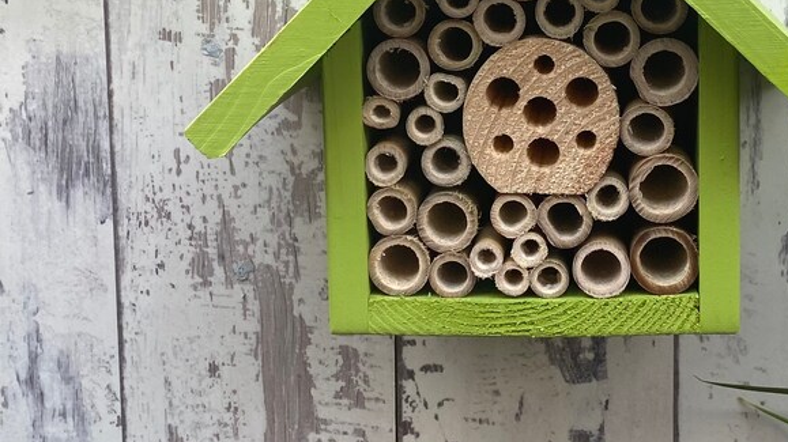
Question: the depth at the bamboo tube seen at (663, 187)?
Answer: 15.7 in

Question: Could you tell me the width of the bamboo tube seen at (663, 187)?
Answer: 0.8 in

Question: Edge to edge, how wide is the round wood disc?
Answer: 1.8 in

